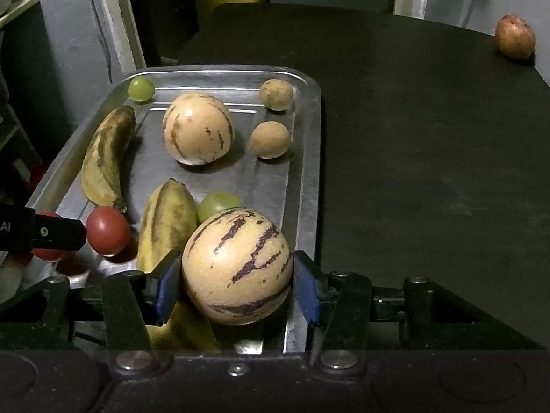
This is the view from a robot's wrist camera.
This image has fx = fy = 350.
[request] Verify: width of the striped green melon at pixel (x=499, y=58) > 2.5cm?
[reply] striped green melon not visible
[request] Could you tell me the width of the striped melon at pixel (x=237, y=266), in cm? Digits only.
[reply] 4.4
[request] Locate the tray with one point.
[reply] (x=308, y=133)
